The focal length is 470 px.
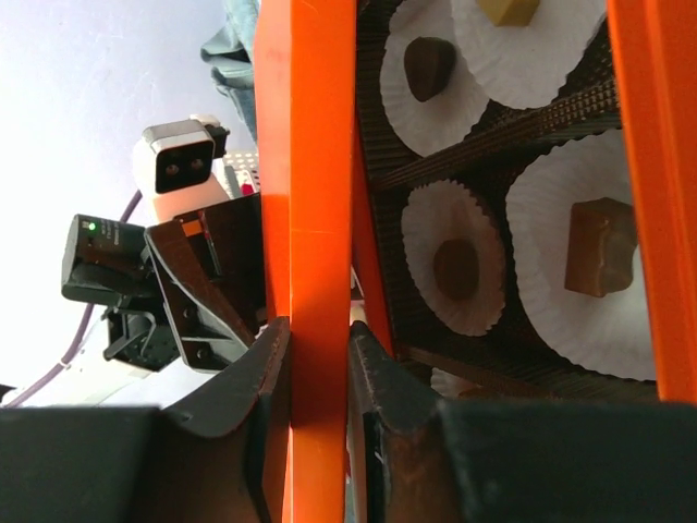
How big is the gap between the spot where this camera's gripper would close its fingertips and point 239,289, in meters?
0.198

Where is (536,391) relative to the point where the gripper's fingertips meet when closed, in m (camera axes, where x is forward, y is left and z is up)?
(0.048, -0.087, -0.034)

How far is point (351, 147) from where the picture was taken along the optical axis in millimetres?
110

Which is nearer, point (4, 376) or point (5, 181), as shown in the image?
point (5, 181)

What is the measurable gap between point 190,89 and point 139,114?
0.276 feet

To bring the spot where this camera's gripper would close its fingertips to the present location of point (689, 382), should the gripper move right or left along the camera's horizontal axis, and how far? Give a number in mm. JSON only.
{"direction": "right", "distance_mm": 97}

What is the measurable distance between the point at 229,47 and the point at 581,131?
50.3 cm

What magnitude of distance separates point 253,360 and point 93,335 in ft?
1.342

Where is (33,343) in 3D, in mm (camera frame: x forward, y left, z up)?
(818, 570, -149)

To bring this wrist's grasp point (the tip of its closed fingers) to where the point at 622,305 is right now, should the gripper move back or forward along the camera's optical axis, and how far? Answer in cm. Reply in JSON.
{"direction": "forward", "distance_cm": 2.9}

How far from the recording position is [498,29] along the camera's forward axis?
9.27 inches

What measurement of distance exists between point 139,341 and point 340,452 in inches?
13.71

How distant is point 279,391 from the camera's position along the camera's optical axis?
0.085 m

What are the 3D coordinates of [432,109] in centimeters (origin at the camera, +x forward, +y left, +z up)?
(28.1, -4.9, 9.0)

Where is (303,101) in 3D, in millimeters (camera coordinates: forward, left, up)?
(106, 10, 36)

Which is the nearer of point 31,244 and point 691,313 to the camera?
point 691,313

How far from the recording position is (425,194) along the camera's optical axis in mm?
282

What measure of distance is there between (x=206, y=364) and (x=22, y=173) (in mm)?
569

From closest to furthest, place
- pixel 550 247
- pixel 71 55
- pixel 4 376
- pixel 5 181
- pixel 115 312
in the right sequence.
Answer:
pixel 550 247, pixel 115 312, pixel 71 55, pixel 5 181, pixel 4 376

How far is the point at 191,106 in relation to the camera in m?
0.718

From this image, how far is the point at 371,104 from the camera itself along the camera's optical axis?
307mm

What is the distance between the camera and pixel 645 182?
0.397 feet

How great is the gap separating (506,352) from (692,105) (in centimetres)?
14.4

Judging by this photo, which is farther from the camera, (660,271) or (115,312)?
(115,312)

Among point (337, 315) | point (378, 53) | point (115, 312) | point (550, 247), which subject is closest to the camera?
point (337, 315)

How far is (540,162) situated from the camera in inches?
7.69

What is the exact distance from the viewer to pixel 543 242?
20.6cm
